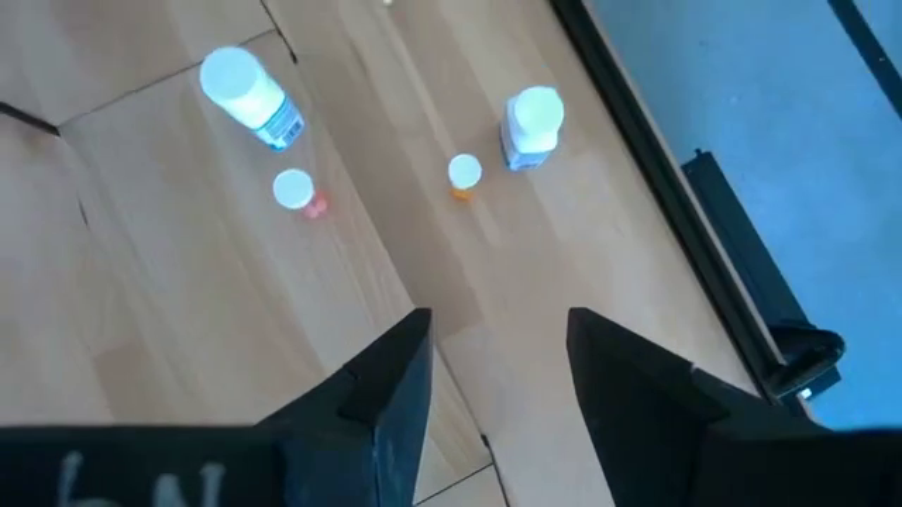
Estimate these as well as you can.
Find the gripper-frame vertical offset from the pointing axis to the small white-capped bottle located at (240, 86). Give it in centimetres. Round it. 5 centimetres up
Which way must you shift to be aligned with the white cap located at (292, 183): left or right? left
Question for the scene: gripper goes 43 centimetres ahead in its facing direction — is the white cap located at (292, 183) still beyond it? no
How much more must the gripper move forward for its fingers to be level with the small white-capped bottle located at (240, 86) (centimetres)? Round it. 22 centimetres
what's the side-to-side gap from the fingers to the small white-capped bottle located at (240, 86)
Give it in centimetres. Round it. 15 centimetres left
